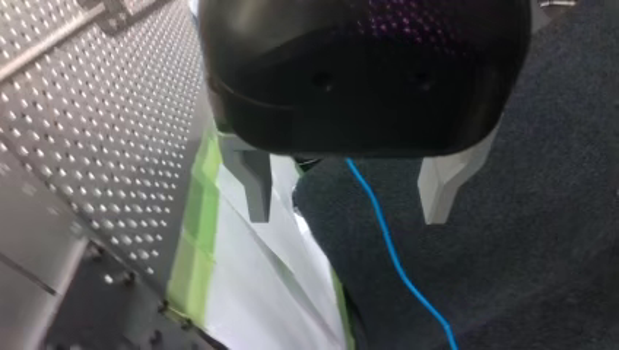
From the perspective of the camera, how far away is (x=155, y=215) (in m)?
0.40

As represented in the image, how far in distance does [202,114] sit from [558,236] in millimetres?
628

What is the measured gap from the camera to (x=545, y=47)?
0.83 m

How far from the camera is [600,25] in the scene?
0.79 meters

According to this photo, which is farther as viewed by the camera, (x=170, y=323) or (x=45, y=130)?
(x=170, y=323)

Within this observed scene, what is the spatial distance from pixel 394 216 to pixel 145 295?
0.62 meters

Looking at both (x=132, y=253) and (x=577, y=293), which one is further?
(x=577, y=293)

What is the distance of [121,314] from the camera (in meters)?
0.31

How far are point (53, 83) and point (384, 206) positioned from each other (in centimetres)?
65.5

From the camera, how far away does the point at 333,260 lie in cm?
91.6

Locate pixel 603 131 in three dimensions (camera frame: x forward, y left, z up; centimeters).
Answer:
(76.2, -49.5, 9.8)

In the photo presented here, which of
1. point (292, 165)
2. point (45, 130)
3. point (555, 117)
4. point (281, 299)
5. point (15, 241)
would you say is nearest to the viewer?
point (15, 241)

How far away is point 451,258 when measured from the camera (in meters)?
0.84

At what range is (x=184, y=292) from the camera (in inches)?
15.34

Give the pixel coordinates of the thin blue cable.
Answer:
(387, 241)

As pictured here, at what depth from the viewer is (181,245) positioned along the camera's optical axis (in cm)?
42.0

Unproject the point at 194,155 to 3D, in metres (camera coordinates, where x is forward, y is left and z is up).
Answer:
(0.541, 0.146, 0.041)

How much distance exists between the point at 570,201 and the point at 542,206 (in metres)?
0.04
